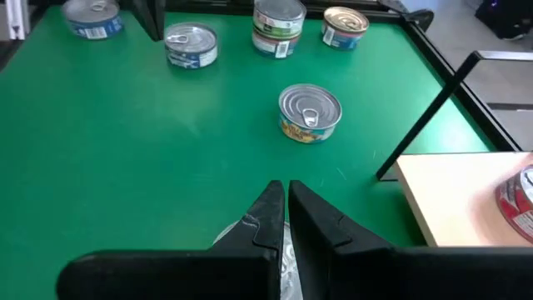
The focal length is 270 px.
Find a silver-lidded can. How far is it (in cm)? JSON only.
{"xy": [278, 13], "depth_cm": 42.7}
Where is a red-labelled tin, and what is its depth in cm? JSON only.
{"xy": [515, 190], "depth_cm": 26.7}
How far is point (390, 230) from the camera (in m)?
0.30
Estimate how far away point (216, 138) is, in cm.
35.8
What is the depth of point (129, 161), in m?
0.32
